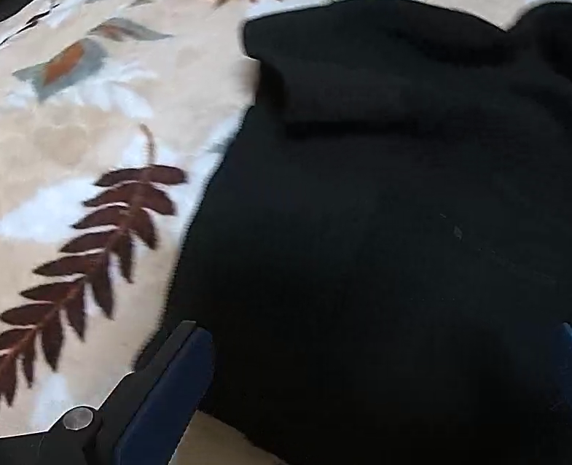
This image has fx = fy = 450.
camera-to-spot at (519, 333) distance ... 13.7 cm
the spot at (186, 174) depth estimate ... 22.4 cm
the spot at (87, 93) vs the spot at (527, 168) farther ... the spot at (87, 93)
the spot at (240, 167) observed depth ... 21.1 cm
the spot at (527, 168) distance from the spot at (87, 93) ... 25.9 cm
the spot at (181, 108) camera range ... 25.6 cm
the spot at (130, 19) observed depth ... 30.4 cm
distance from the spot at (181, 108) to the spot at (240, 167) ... 7.5 cm
